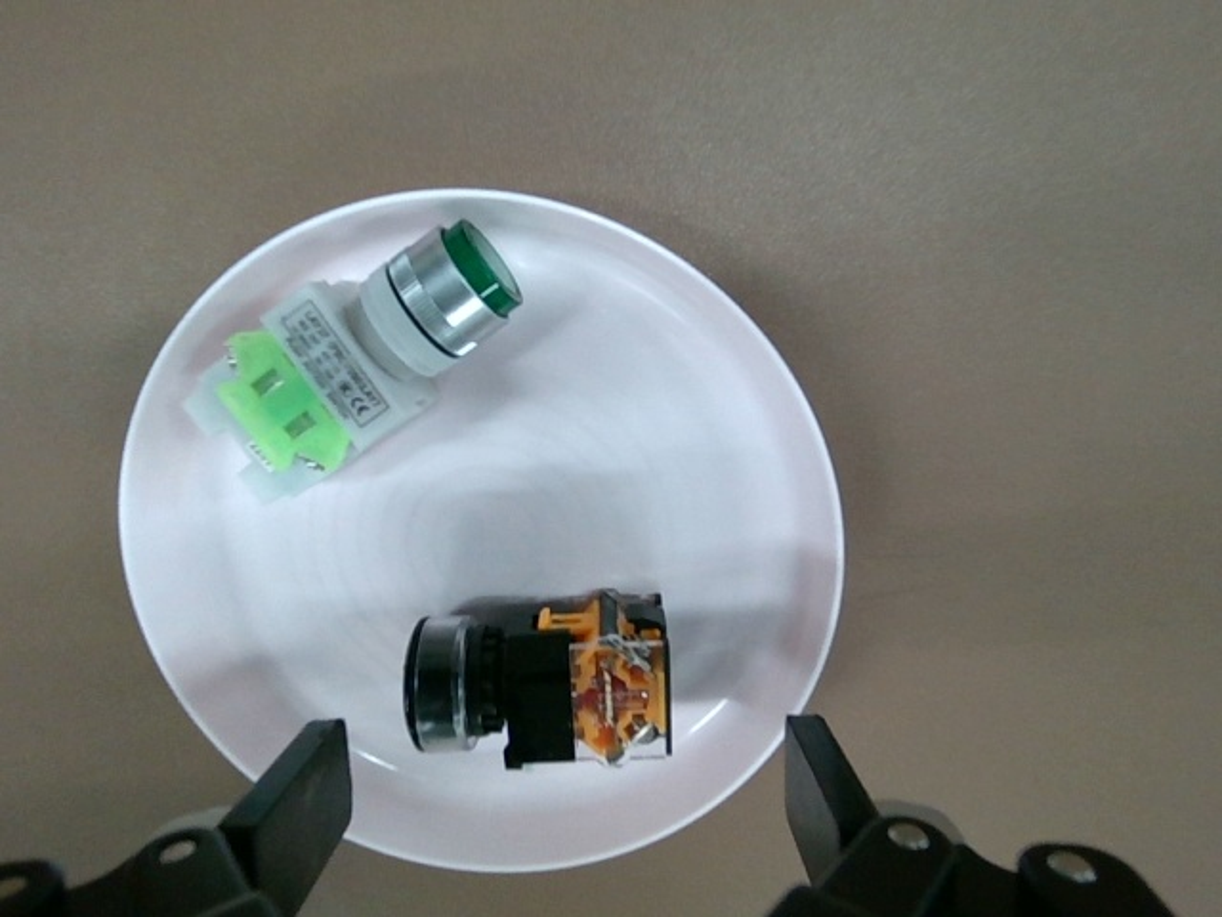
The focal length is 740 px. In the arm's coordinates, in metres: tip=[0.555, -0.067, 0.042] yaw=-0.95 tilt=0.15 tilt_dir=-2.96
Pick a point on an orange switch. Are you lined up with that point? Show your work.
Orange switch: at (541, 679)
Going straight down, the gripper lands at: (575, 681)
Gap right in the picture ~ -0.009 m
Gap up in the picture ~ 0.000 m
Picture right, in the arm's axes = (cos(yaw), sin(yaw)) = (cos(-0.95), sin(-0.95)) = (0.582, -0.813)
Picture up, in the arm's axes = (-sin(yaw), cos(yaw)) = (0.813, 0.582)
Move = gap right * picture right + gap up * picture up = -0.009 * (0.582, -0.813) + 0.000 * (0.813, 0.582) = (-0.005, 0.007) m
New position = tip + move = (0.555, -0.067) + (-0.005, 0.007) = (0.550, -0.060) m
Length of the move = sqrt((-0.005)**2 + 0.007**2) = 0.009 m
Lined up (within 0.02 m)? 0.009 < 0.02, so yes
